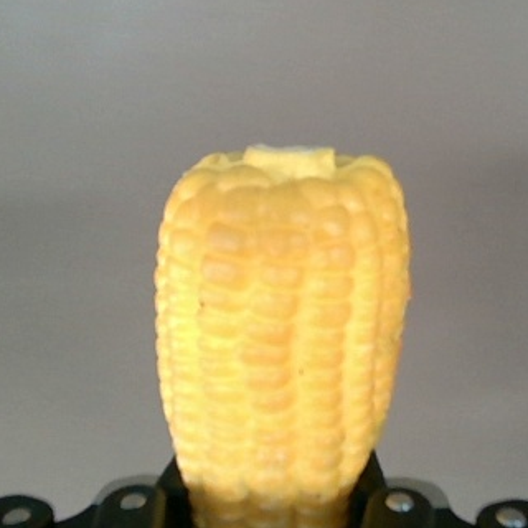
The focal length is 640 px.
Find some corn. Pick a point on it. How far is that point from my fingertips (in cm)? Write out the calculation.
Where the fingertips would meet: at (285, 452), depth ≈ 16.4 cm
Corn: at (281, 276), depth ≈ 9.7 cm
Ahead = object depth - fingertip depth = 9.7 - 16.4 = -6.7 cm
Right of the fingertips ≈ 0.4 cm
Down from the fingertips ≈ -5.1 cm
Straight-line distance = √(ahead² + right² + down²) = √((-6.7)² + 0.4² + (-5.1)²) = 8.4 cm
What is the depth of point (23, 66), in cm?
45.6
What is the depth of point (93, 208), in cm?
48.2
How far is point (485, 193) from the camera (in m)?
0.464
